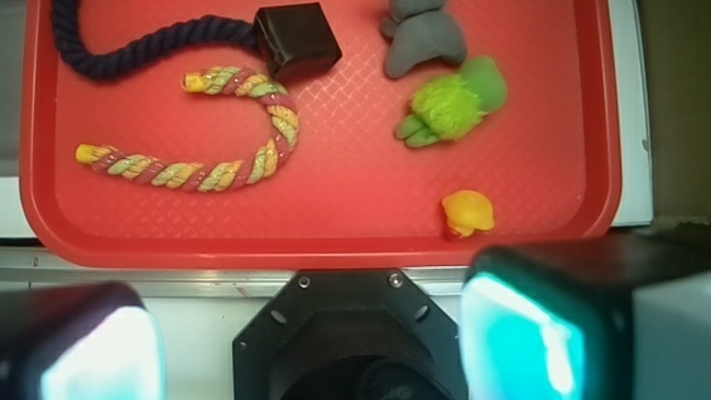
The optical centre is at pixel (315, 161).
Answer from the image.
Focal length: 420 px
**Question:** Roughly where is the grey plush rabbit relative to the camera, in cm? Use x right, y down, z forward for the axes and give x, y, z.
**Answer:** (7.0, -8.9, 27.0)

